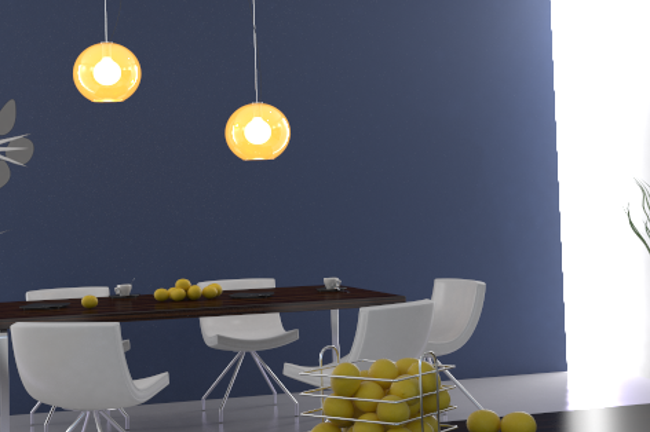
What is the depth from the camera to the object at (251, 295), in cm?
656.5
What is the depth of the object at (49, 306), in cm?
628.4
